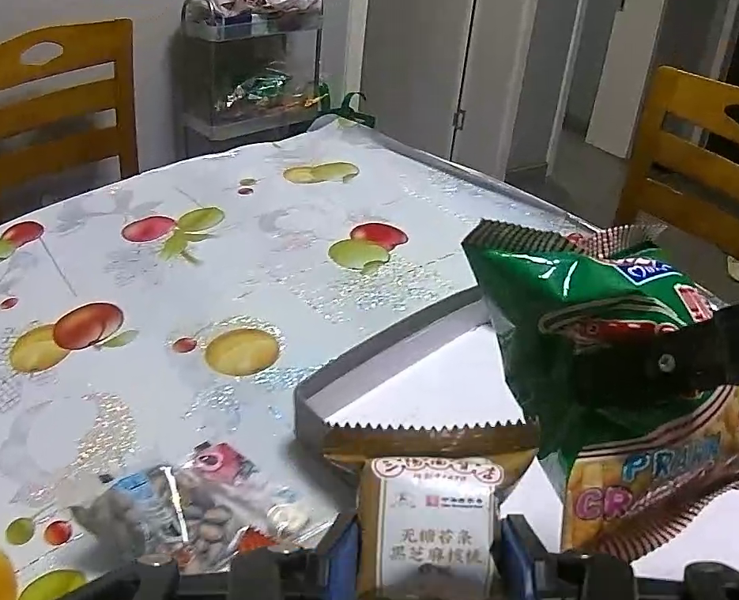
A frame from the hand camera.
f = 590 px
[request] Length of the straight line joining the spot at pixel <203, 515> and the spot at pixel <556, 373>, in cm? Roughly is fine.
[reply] 21 centimetres
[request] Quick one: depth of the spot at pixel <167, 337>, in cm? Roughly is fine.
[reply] 43 centimetres
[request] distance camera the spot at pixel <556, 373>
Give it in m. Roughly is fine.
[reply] 0.19 metres
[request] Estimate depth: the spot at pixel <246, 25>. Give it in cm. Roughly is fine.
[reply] 130 centimetres
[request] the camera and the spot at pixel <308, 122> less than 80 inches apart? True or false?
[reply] true
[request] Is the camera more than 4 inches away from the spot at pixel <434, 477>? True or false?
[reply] true
